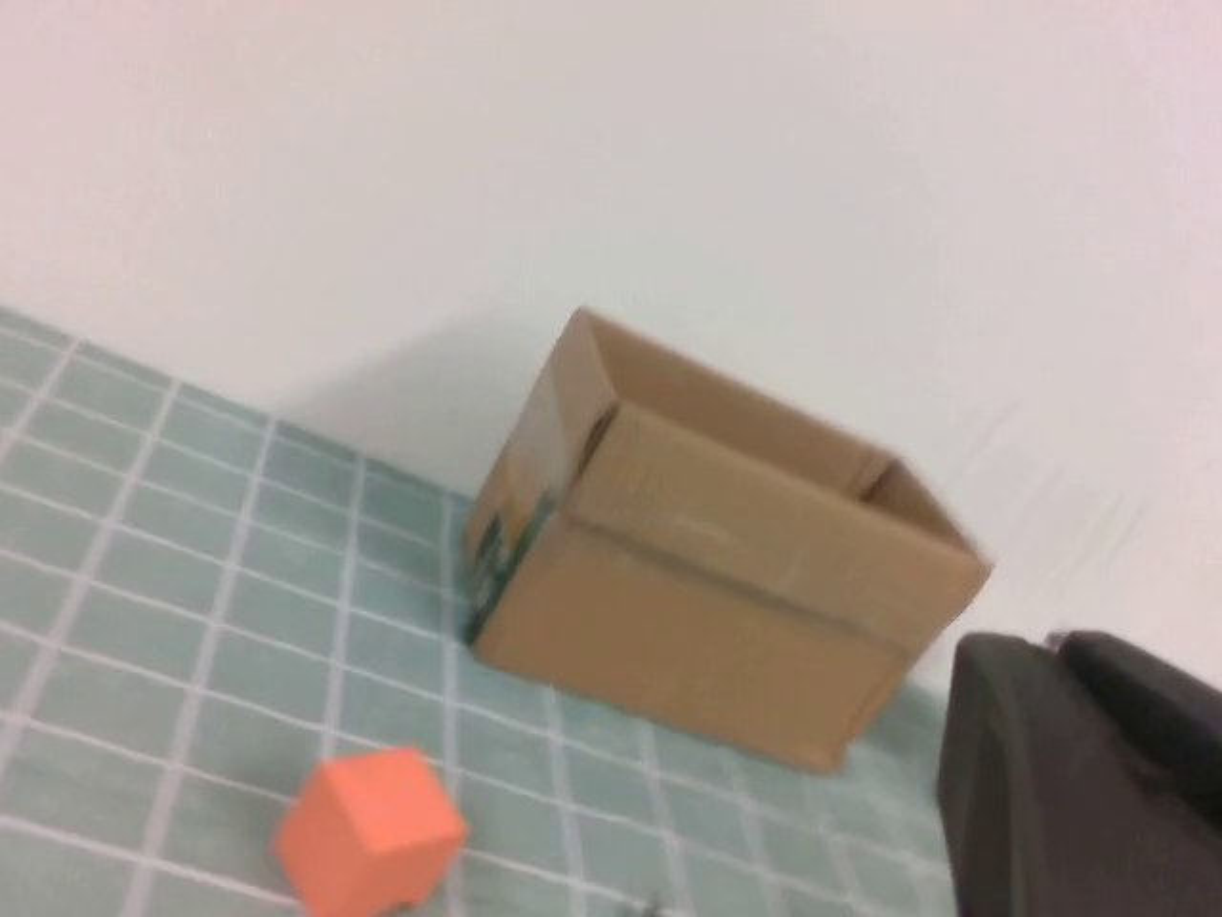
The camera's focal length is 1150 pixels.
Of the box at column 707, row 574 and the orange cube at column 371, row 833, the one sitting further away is the box.
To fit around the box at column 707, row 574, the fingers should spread 219mm.
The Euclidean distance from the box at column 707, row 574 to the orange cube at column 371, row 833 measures 205mm.
